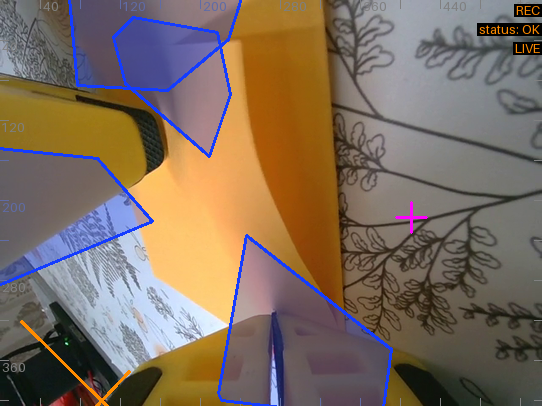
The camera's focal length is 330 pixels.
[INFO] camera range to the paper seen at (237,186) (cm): 8.1
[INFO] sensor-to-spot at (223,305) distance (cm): 11.2
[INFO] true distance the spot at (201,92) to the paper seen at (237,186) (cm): 2.3
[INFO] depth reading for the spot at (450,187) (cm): 4.8
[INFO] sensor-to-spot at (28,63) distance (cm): 15.1
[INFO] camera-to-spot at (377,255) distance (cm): 6.1
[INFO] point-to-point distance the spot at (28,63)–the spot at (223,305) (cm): 14.4
